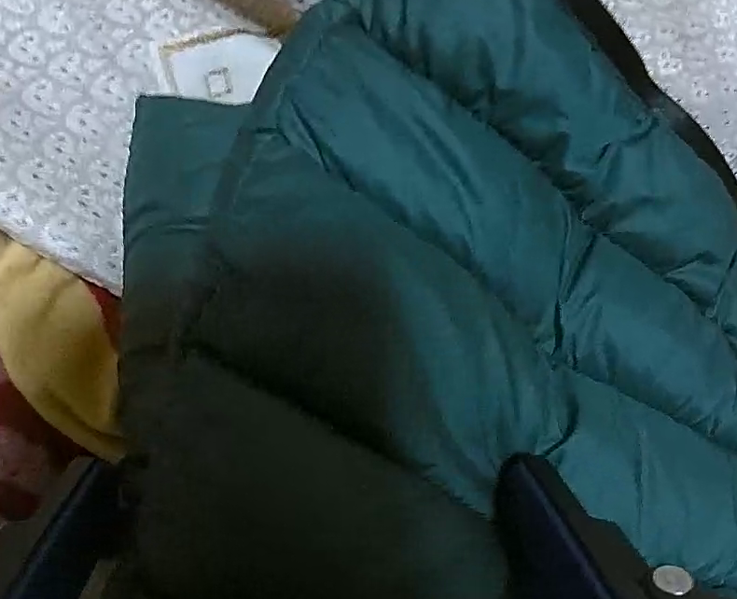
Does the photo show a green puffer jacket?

Yes.

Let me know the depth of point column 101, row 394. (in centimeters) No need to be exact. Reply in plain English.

The camera depth at point column 101, row 394 is 15 centimeters.

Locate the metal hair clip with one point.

I can't answer that: there isn't a metal hair clip in the photo.

